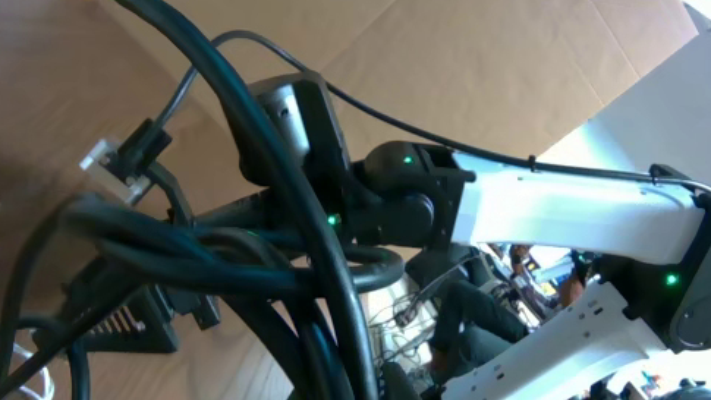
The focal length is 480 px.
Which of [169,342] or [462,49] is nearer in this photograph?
[169,342]

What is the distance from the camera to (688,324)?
13.68 inches

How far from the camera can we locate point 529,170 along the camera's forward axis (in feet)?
1.096

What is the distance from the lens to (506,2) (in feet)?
2.782

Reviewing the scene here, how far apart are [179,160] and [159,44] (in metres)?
0.296

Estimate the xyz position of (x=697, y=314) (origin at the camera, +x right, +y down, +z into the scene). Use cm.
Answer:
(25.2, 8.4, 34.4)

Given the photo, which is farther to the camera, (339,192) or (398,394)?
(339,192)

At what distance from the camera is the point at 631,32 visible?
859 mm

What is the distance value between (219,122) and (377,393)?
3.031 ft

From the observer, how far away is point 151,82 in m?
0.822

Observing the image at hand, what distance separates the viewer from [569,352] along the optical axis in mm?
391

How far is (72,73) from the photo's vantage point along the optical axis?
64.7cm

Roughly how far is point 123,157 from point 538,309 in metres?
2.266

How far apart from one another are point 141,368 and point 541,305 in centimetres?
216.9

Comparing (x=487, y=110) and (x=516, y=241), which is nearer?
(x=516, y=241)

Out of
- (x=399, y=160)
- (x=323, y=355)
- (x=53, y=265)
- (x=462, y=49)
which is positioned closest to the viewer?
(x=323, y=355)

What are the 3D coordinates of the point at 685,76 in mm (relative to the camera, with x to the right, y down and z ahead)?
(1909, -712, 2756)

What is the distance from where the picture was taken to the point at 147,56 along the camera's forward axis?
878 mm

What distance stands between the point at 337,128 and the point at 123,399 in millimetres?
288

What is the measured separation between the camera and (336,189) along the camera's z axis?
1.046 feet

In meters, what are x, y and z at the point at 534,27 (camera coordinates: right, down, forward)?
(0.320, -0.310, 0.862)

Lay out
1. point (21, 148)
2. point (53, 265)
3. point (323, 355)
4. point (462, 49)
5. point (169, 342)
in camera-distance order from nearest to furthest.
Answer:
point (323, 355) < point (169, 342) < point (53, 265) < point (21, 148) < point (462, 49)

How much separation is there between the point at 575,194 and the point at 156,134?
283 mm
